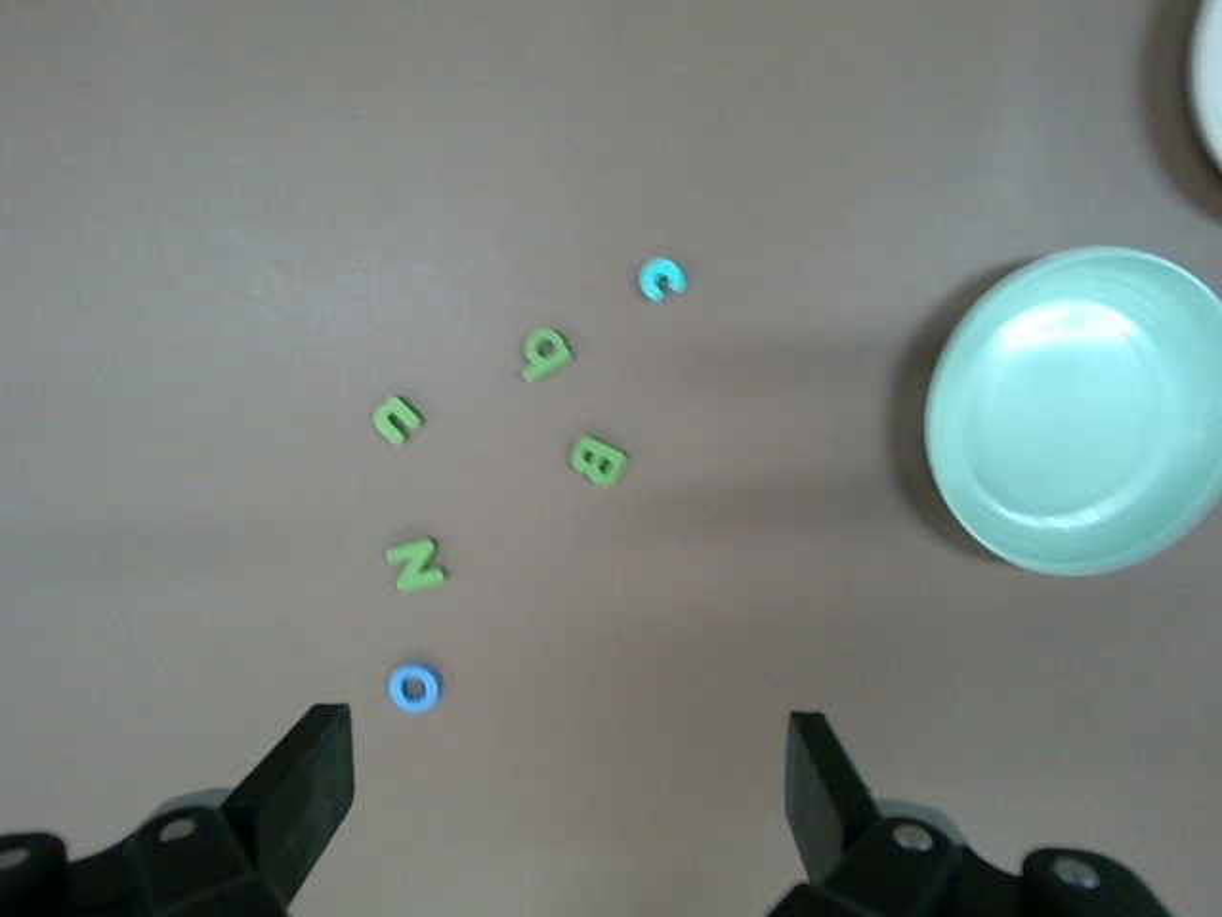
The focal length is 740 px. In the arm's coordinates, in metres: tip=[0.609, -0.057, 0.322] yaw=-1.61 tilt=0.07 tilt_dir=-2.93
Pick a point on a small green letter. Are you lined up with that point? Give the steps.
Small green letter: at (596, 459)
Spot straight below the gripper: (592, 485)
Gap right in the image ≈ 0.003 m
Gap up in the image ≈ 0.018 m
Image right, in the arm's axes = (cos(yaw), sin(yaw)) = (cos(-1.61), sin(-1.61)) = (-0.039, -0.999)
Image up, in the arm's axes = (-sin(yaw), cos(yaw)) = (0.999, -0.039)
Move = gap right × image right + gap up × image up = 0.003 × (-0.039, -0.999) + 0.018 × (0.999, -0.039) = (0.018, -0.004) m
New position = tip + move = (0.609, -0.057) + (0.018, -0.004) = (0.627, -0.061) m
Length of the move = √(0.018² + (-0.004)²) = 0.018 m
Lined up (within 0.02 m)? 0.018 < 0.02, so yes
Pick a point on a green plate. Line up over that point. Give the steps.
Green plate: at (1075, 405)
Spot straight below the gripper: (592, 485)
Gap right in the image ≈ 0.308 m
Gap up in the image ≈ 0.046 m
Image right, in the arm's axes = (cos(yaw), sin(yaw)) = (cos(-1.61), sin(-1.61)) = (-0.039, -0.999)
Image up, in the arm's axes = (-sin(yaw), cos(yaw)) = (0.999, -0.039)
Move = gap right × image right + gap up × image up = 0.308 × (-0.039, -0.999) + 0.046 × (0.999, -0.039) = (0.034, -0.309) m
New position = tip + move = (0.609, -0.057) + (0.034, -0.309) = (0.643, -0.366) m
Length of the move = √(0.034² + (-0.309)²) = 0.311 m
Lined up already (within 0.02 m)? 0.311 ≥ 0.02, so no
